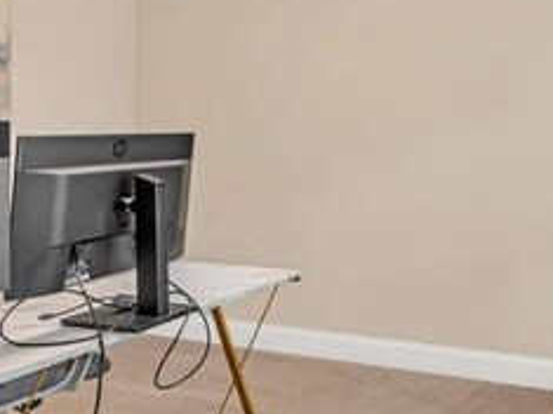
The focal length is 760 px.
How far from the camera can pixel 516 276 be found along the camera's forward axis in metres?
3.54

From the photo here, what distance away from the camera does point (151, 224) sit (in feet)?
6.23

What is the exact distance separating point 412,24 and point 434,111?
45 cm

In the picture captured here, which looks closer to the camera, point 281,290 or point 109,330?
point 109,330

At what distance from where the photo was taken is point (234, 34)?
4253mm

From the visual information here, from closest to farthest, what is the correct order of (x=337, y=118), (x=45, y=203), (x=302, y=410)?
(x=45, y=203)
(x=302, y=410)
(x=337, y=118)

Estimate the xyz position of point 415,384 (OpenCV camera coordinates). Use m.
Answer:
(0.67, 0.83, 3.62)

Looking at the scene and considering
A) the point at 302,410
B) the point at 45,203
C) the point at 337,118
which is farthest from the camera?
the point at 337,118

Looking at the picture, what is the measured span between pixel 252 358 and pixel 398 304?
2.74ft

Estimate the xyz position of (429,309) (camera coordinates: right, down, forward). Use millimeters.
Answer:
(775, 505, 3781)

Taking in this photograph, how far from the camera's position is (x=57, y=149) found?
1.78 metres

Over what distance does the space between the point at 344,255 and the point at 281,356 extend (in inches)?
25.5

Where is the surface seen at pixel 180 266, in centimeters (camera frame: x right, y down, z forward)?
(-31, 19, 258)

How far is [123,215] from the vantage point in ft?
6.32

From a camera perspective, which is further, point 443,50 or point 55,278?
point 443,50

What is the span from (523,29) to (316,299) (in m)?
1.76

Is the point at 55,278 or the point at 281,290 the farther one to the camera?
the point at 281,290

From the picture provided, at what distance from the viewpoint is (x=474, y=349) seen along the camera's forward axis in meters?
3.66

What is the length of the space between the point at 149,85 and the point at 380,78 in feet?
4.88

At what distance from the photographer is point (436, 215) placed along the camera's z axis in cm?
372

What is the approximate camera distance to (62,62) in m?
4.18

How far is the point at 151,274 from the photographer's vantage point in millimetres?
1918

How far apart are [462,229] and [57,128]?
220 cm
